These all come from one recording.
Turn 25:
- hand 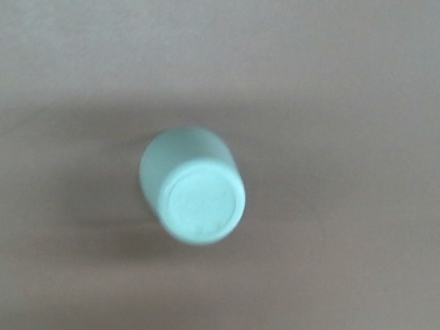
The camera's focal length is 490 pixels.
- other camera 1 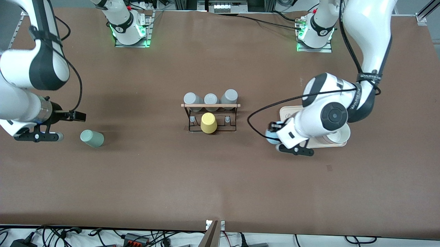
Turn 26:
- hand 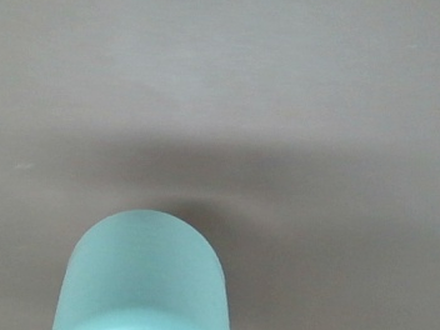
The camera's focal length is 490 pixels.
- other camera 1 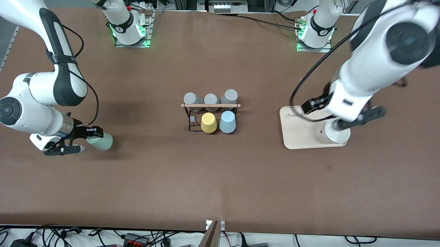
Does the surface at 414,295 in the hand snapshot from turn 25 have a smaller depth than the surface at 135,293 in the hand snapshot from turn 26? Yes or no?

no

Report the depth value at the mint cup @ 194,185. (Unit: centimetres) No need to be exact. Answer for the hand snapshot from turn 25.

30 centimetres

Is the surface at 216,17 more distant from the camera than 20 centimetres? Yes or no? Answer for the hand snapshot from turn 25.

yes

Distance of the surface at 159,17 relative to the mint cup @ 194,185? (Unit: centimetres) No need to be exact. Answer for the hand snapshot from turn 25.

13 centimetres

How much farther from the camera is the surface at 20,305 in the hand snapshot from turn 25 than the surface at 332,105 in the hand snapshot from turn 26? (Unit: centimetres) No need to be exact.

6 centimetres

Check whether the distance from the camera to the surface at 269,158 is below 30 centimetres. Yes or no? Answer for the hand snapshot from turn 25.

no

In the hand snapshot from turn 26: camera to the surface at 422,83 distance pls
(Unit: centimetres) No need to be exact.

32 centimetres

